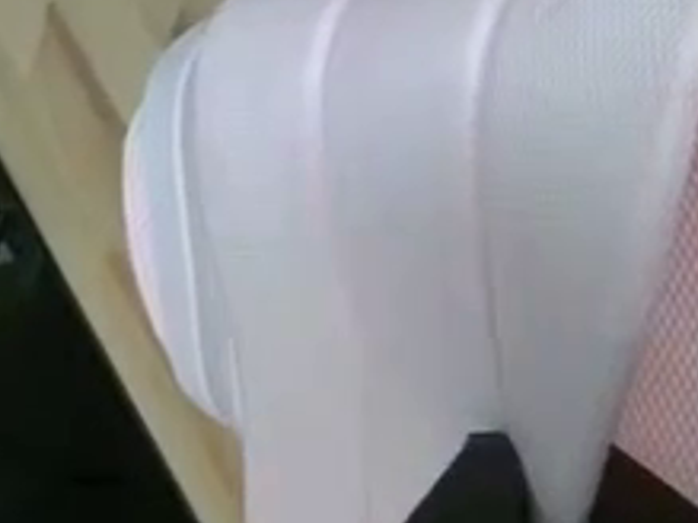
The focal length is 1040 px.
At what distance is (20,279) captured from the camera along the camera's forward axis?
427 millimetres

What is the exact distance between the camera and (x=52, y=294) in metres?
0.42

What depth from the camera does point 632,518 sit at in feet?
0.27

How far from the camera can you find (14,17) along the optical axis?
0.38 m

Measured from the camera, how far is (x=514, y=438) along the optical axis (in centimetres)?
10.0

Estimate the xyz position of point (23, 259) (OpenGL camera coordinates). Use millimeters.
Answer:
(-127, 0, -423)

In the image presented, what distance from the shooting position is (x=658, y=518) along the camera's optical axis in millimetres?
81

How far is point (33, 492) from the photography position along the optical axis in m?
0.70

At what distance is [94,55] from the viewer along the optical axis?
34.5 cm

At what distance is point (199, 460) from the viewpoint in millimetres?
368
